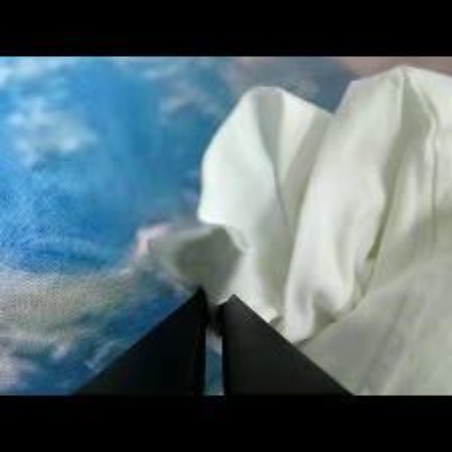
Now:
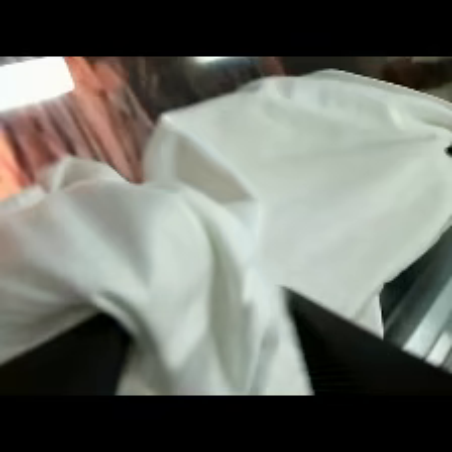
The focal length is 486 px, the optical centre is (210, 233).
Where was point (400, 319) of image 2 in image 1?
out of view
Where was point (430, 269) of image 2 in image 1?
out of view
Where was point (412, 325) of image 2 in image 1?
out of view
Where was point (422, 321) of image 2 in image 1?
out of view
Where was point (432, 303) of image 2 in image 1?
out of view
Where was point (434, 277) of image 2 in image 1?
out of view
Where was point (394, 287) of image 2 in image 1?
out of view
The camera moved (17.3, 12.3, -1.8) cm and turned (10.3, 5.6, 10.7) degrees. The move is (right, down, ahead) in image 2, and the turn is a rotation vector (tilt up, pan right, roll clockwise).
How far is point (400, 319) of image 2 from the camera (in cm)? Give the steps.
In image 1: out of view, so can't triangulate
Depth ≈ 56.4 cm
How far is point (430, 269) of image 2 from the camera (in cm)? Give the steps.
In image 1: out of view, so can't triangulate
Depth ≈ 62.5 cm
